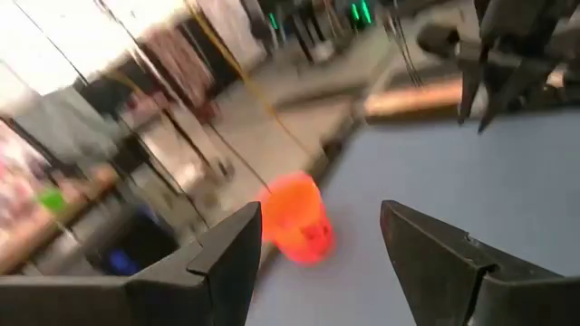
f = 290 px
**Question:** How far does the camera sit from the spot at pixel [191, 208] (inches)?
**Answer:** 122.0 in

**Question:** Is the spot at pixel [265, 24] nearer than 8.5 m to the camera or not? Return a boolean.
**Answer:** true

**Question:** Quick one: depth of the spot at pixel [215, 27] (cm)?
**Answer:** 476.5 cm

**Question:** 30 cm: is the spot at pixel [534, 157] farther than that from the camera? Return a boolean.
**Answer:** true

